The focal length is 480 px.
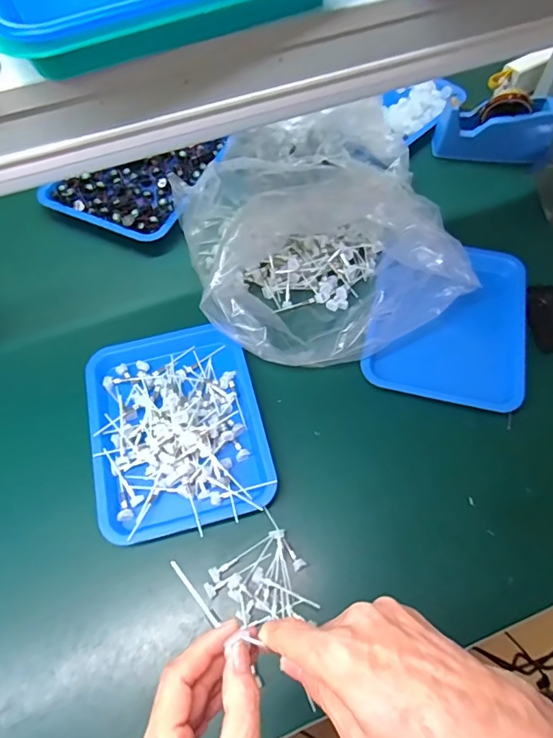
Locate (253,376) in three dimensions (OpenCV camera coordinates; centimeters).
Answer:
(-3.4, 1.2, 70.5)

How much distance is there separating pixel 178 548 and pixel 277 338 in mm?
311

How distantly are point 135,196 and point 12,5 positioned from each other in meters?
0.55

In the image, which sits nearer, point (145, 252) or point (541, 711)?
point (541, 711)

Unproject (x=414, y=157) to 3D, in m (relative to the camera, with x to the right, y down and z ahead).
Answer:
(0.285, -0.438, 0.995)

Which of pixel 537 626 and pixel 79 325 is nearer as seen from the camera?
pixel 79 325

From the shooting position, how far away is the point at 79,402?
0.73 meters

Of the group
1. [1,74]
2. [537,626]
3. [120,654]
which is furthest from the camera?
[537,626]

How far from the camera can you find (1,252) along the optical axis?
2.727 ft

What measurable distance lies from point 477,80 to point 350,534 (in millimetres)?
934

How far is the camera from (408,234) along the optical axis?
0.70m

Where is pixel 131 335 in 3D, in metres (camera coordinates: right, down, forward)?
(-0.242, -0.057, 0.805)

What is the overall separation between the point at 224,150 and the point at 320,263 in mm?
332

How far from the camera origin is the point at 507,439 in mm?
668

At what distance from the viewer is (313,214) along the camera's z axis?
0.78 meters

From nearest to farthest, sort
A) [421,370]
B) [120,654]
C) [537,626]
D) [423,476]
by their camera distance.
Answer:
[120,654], [423,476], [421,370], [537,626]

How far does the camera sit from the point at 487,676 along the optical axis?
234 mm

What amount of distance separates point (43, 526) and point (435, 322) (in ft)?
2.07

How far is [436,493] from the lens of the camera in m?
0.64

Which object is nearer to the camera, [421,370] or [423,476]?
[423,476]

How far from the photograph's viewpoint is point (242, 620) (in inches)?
21.77

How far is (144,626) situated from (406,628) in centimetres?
41.4

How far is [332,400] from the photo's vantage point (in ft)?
2.30
